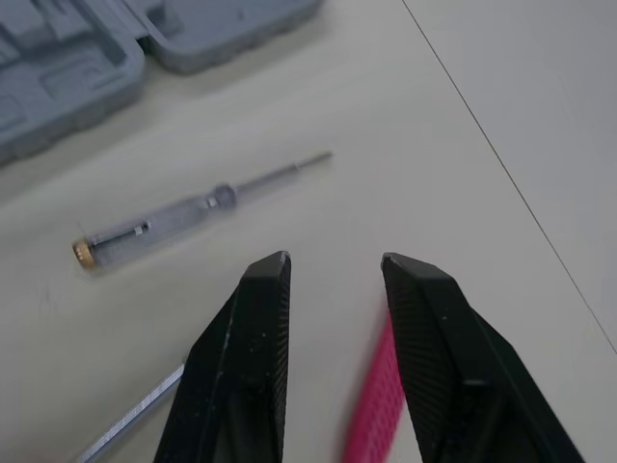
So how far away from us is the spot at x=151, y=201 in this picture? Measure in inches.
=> 6.6 inches, roughly.
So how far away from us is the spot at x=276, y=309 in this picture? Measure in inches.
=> 2.7 inches, roughly.
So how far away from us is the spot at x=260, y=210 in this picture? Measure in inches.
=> 7.3 inches, roughly.
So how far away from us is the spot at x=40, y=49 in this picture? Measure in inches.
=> 6.3 inches, roughly.
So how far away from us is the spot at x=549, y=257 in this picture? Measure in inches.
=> 10.0 inches, roughly.
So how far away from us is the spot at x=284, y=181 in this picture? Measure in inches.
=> 7.6 inches, roughly.
